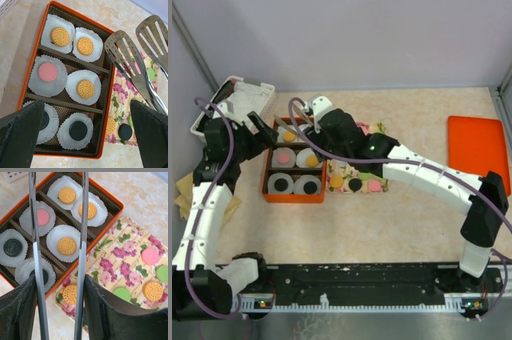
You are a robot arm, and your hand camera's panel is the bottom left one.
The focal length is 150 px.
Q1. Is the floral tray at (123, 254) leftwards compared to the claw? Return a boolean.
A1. false

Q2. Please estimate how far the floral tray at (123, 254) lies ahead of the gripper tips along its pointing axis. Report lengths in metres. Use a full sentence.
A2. Along the gripper's pointing direction, the floral tray at (123, 254) lies ahead of the fingertips by 0.180 m.

